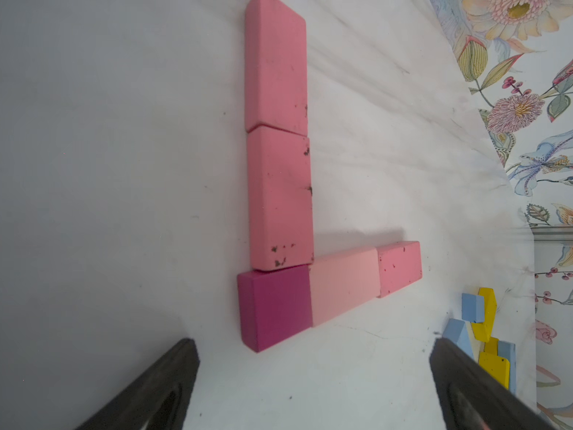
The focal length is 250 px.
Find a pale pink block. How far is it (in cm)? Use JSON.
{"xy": [344, 275], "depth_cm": 13.9}
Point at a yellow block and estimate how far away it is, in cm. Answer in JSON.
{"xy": [492, 364], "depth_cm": 30.7}
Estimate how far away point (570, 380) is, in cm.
59.1
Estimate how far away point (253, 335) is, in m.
0.103
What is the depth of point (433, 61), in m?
0.281
